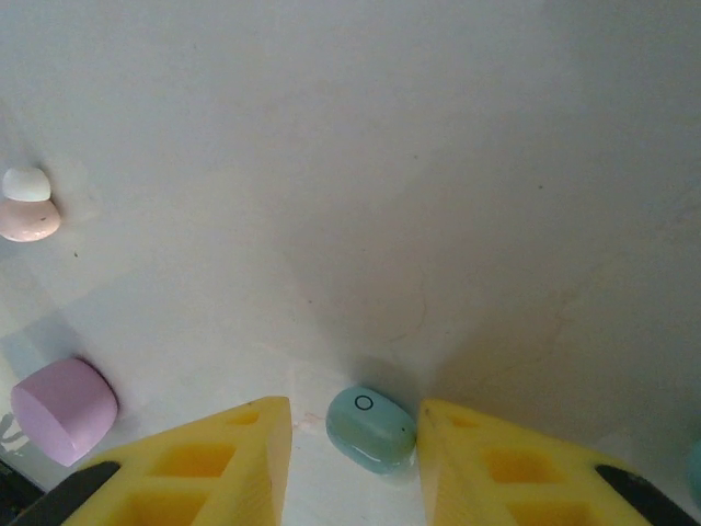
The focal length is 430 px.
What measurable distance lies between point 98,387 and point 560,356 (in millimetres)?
184

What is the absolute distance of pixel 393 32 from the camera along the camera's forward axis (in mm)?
63

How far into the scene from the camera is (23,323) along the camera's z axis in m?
0.208

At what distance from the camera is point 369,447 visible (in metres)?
0.091

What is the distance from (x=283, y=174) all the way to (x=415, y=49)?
3.5 cm

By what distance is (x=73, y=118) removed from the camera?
111 mm

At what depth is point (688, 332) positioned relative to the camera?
2.45 inches

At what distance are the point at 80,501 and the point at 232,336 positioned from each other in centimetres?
6.8

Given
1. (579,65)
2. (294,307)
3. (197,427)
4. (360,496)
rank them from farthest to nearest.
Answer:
(360,496), (294,307), (197,427), (579,65)

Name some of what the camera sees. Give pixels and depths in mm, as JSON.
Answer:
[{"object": "pebble-shaped teal earbud", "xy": [372, 430], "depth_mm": 92}, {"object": "matte table", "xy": [437, 166], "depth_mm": 69}]

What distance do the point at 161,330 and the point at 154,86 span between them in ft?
0.264

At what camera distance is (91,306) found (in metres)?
0.159

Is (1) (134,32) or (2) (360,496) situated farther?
(2) (360,496)

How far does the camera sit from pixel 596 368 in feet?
0.236

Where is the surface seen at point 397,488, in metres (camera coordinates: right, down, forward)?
(0.013, 0.062, 0.117)

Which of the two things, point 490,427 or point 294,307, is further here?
point 294,307

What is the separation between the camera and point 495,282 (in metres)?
0.074

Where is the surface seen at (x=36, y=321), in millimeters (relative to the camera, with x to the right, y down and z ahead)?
(-144, 27, 197)
